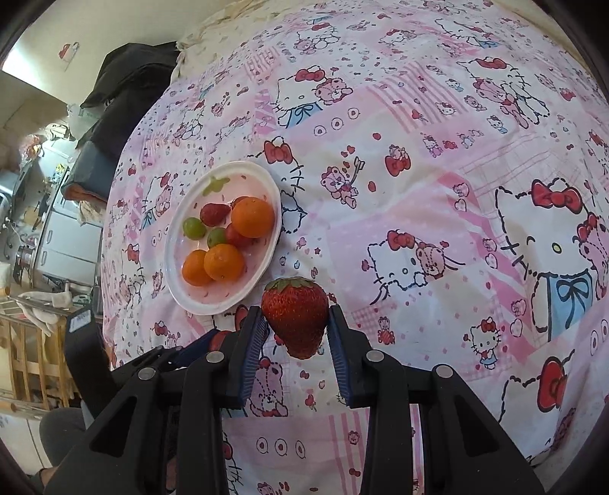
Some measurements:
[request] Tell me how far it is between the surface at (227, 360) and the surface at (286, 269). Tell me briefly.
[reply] Looks like 0.152 m.
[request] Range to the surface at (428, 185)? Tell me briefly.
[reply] About 0.171 m from the camera.
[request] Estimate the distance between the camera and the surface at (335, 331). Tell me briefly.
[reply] Depth: 0.096 m.
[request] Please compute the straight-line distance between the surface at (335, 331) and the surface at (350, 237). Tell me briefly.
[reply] Straight line: 0.117 m.
